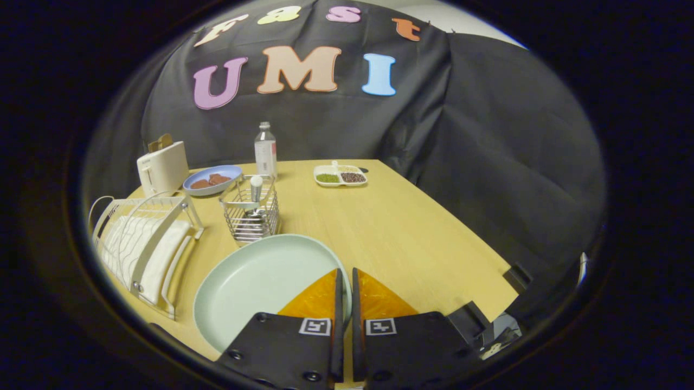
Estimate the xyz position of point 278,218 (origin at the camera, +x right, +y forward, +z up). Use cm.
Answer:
(-14.6, 34.4, -3.9)

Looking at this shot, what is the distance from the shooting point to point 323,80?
592 millimetres

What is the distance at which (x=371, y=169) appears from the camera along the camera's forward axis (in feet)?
2.124

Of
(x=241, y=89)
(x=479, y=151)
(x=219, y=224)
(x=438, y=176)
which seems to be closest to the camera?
(x=219, y=224)

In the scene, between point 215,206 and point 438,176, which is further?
point 438,176

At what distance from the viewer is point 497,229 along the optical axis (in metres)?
0.605

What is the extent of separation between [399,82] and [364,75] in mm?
182

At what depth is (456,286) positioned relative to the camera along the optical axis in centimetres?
23.0

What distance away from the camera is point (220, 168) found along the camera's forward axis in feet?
1.682

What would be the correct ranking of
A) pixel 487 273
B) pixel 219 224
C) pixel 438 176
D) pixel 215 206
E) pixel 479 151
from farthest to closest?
pixel 438 176 → pixel 479 151 → pixel 215 206 → pixel 219 224 → pixel 487 273

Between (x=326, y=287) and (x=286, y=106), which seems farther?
(x=286, y=106)

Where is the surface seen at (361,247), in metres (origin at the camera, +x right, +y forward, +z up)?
(0.021, 0.311, -0.094)

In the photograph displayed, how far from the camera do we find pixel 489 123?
0.549 meters

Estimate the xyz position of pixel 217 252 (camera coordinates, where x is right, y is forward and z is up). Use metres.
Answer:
(-0.242, 0.245, -0.106)

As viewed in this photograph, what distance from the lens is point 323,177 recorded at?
52.8cm

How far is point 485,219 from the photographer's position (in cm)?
66.4

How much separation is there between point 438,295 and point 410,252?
110 mm

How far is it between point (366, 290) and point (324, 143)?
76.8 centimetres

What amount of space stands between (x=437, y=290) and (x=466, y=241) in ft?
0.578

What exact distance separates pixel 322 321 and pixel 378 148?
866 millimetres

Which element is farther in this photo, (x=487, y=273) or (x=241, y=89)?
(x=241, y=89)

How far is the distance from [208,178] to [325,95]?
1.994 ft

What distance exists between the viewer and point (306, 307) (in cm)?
8.2
